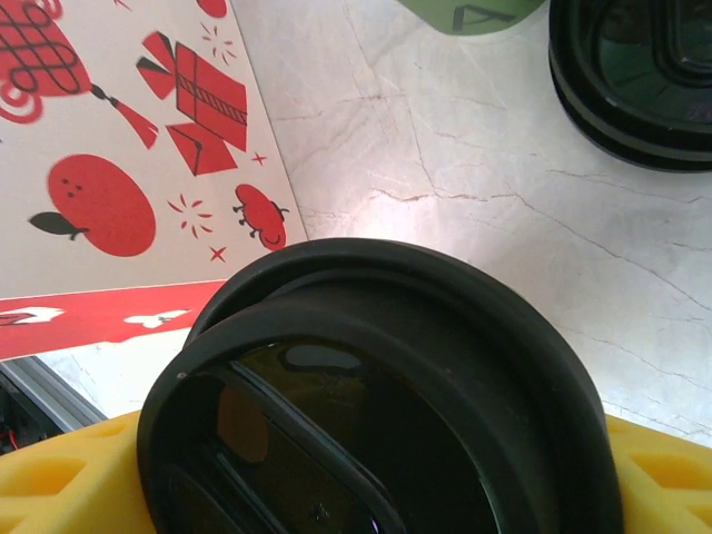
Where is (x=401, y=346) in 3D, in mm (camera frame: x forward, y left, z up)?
(57, -7, -10)

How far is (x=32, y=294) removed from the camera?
0.126m

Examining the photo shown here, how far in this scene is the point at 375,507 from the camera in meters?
0.064

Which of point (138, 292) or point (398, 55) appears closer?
point (138, 292)

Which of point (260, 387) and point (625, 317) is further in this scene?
point (625, 317)

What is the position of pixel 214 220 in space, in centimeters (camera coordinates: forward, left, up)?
(19.5, 6.1, 2.1)

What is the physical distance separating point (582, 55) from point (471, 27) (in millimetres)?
51

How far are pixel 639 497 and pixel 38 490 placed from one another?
0.092 metres

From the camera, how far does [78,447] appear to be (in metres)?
0.073

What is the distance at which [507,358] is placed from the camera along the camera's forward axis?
6.6cm

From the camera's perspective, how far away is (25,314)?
152 millimetres

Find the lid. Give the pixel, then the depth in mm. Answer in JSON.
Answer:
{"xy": [378, 423], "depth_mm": 64}

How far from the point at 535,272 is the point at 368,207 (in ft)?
0.280

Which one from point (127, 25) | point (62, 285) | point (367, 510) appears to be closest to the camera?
point (367, 510)

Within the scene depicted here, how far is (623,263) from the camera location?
0.539ft

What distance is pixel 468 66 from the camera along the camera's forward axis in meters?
0.191

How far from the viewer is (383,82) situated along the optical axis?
0.700 feet

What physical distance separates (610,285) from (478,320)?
5.07 inches
